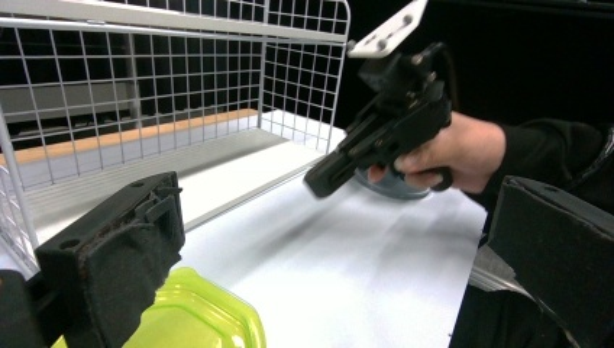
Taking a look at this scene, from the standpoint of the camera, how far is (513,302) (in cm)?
35.3

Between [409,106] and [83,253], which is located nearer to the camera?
[83,253]

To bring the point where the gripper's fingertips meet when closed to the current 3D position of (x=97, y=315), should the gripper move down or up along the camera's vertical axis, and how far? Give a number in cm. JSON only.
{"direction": "down", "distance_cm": 2.5}

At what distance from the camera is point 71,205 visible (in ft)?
1.019

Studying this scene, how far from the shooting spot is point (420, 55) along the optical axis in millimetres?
236

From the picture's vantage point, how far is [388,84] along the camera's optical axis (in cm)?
24.8

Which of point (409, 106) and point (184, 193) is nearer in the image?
point (409, 106)

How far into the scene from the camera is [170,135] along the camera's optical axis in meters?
0.521

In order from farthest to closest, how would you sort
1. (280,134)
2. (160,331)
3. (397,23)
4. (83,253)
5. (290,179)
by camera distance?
1. (280,134)
2. (290,179)
3. (397,23)
4. (160,331)
5. (83,253)

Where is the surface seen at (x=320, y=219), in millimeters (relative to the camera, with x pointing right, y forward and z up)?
(16, 375, -54)

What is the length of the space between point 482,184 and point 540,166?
0.048m

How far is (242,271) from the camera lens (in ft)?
0.928

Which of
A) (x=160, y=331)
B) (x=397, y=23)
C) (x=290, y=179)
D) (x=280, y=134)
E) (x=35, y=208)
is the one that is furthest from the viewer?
(x=280, y=134)

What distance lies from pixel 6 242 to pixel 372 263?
0.328 metres

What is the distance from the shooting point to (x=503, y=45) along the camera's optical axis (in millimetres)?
1004

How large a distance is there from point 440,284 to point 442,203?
179 millimetres

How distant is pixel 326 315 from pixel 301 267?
0.056m

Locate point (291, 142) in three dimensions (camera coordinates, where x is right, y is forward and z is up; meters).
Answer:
(-0.027, 0.553, 0.055)

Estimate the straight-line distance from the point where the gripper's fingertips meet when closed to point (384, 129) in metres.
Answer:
0.154

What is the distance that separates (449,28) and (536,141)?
0.982 metres

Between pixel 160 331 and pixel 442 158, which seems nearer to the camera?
pixel 160 331

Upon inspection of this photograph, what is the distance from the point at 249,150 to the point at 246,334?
0.359 m

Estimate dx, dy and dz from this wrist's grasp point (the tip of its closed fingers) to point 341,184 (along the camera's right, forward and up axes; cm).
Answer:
(1.9, 15.6, -0.7)

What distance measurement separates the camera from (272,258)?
304 mm

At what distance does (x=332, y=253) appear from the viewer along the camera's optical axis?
0.323 metres

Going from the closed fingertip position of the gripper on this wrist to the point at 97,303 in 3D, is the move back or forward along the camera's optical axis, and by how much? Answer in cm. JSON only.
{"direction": "back", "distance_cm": 5.2}

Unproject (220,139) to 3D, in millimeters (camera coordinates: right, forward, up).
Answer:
(-142, 519, 57)
